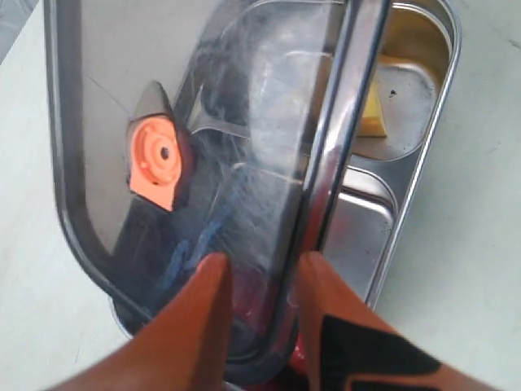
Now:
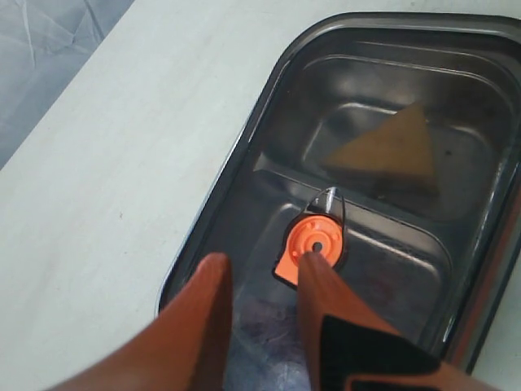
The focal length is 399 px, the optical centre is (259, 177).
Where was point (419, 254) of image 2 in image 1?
[368, 197]
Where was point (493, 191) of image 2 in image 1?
[434, 124]
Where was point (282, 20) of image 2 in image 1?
out of view
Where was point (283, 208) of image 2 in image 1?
[232, 165]
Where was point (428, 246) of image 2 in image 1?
[375, 188]
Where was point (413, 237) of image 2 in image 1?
[362, 181]
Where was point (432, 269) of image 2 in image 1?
[380, 210]
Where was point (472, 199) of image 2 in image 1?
[416, 137]
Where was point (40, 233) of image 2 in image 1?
out of view
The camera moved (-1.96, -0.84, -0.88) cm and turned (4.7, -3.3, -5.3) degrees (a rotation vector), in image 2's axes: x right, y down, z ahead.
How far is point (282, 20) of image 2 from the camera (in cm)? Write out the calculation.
Match in image 1: out of view, so can't triangulate
Depth ≈ 36.8 cm
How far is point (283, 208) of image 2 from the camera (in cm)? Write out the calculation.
Match in image 1: (232, 165)
Lens distortion: small
Corrected for the turn = (232, 165) rotated by (-4.7, 3.3, 5.3) degrees = (255, 196)
Shift in x = 255 - 283 = -28 px
Pixels from centre = 255 - 259 = -4 px
Depth = (focal length * move right - pixels from centre * move ahead) / shift = (399 * (-1.96) - (-4) * (-0.88)) / (-28) = (-782.04 - 3.52) / (-28) = -785.56 / (-28) = 28.1 cm
